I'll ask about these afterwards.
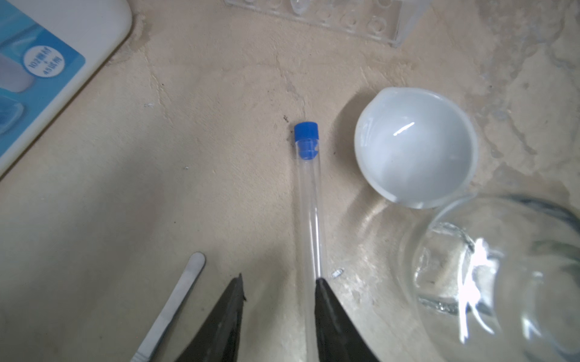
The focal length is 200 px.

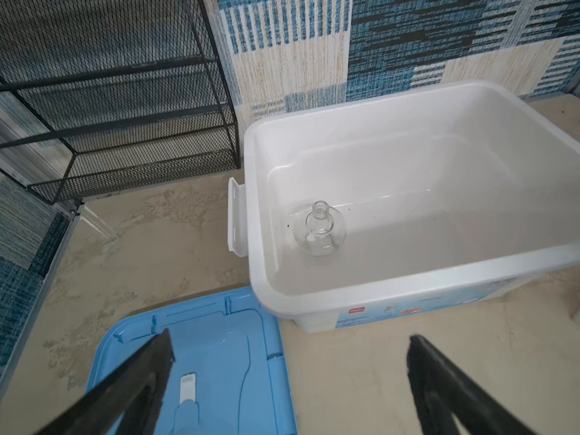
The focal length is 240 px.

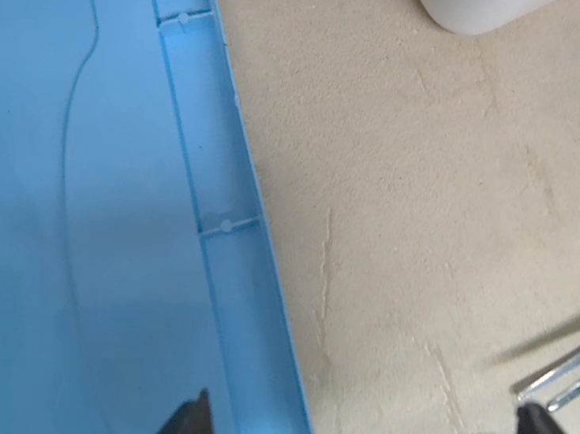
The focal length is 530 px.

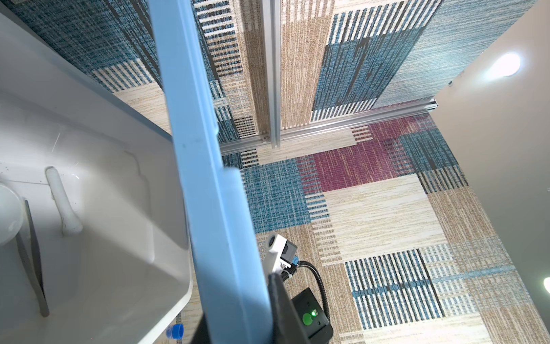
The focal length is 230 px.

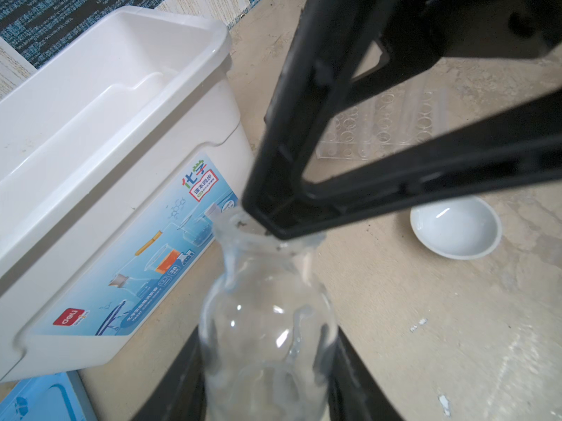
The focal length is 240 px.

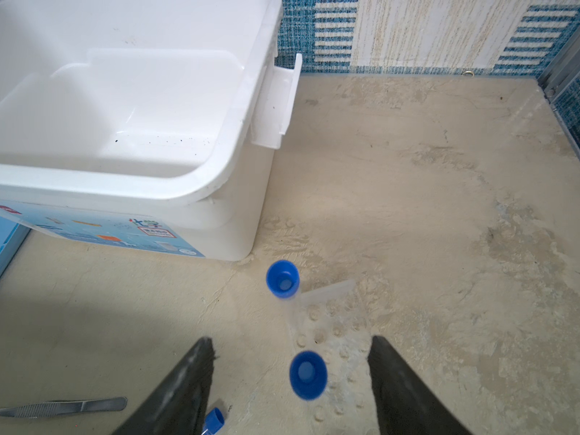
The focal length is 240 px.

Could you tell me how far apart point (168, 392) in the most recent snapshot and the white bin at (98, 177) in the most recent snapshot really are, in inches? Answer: 4.9
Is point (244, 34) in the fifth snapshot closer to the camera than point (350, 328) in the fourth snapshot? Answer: yes
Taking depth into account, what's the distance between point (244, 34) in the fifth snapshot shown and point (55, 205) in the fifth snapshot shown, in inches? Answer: 21.1
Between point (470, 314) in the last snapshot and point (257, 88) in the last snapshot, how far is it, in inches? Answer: 11.2
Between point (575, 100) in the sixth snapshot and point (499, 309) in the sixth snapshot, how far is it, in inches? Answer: 16.1
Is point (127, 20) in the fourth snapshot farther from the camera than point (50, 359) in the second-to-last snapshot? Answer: yes
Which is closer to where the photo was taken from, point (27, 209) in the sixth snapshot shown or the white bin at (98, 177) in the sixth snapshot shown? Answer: white bin at (98, 177) in the sixth snapshot shown
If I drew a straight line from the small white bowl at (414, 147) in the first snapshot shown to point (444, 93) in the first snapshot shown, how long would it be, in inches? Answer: 1.9
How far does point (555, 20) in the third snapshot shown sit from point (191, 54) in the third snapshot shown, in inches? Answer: 6.0
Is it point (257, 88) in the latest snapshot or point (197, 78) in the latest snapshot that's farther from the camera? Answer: point (197, 78) in the latest snapshot
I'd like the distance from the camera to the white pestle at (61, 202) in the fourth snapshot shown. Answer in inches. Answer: 11.7
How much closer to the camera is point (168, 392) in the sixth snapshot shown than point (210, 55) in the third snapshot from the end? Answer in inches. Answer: 15.7
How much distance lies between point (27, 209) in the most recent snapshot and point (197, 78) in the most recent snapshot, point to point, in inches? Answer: 8.6
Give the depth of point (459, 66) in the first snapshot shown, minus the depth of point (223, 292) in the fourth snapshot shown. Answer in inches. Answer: 3.0
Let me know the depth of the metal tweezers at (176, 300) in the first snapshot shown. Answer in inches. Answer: 5.0
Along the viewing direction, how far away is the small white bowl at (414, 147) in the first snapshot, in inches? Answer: 4.9
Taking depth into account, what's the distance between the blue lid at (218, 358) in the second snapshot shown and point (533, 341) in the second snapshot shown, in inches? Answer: 15.1
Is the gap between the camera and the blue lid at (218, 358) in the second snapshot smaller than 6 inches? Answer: no
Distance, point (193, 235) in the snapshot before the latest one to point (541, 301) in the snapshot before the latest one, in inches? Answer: 11.9
